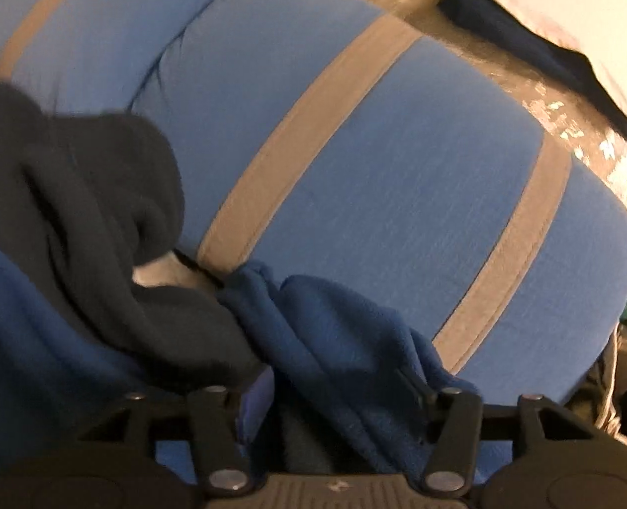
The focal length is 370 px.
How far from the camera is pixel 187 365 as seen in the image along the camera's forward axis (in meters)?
0.150

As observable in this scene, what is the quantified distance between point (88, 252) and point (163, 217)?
0.206 ft

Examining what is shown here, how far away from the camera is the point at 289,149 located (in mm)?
297

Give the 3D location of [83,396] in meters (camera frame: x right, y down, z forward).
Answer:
(-0.120, 0.069, 0.151)

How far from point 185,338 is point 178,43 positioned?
0.300 m

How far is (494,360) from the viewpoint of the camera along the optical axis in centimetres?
30.2

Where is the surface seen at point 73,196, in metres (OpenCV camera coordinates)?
(-0.151, -0.040, 0.193)

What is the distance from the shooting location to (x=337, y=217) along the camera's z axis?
0.299 metres

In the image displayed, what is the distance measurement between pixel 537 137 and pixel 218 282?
0.345 meters

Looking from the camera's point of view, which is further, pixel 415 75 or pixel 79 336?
pixel 415 75

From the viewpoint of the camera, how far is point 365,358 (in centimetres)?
14.3

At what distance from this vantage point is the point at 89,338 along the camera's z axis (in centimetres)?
16.7

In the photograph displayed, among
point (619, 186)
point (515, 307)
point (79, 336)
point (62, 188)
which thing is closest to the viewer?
point (79, 336)

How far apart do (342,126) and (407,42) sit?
11.9 centimetres

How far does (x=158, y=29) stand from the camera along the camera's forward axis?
1.041 ft

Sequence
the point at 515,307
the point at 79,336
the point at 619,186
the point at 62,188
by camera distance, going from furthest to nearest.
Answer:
1. the point at 619,186
2. the point at 515,307
3. the point at 62,188
4. the point at 79,336

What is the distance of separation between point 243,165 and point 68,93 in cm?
21.9

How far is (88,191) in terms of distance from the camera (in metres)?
0.203

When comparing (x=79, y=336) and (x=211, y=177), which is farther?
(x=211, y=177)

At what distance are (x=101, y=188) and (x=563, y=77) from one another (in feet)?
1.695

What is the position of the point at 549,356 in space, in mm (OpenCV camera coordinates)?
(233, 97, 296)

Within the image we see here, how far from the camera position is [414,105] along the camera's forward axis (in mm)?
295
